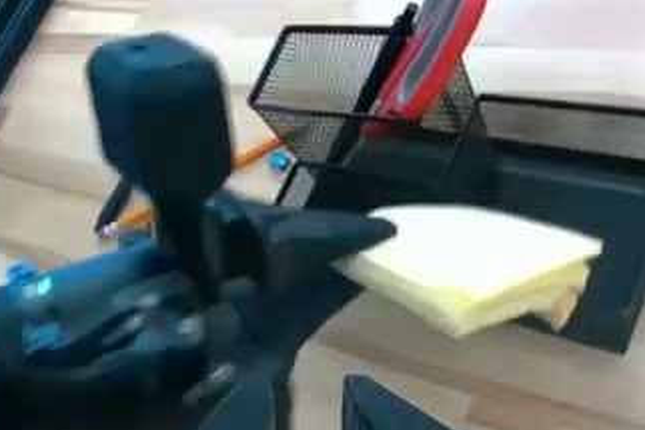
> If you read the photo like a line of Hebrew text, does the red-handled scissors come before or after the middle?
Before.
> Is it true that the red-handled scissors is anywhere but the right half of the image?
No.
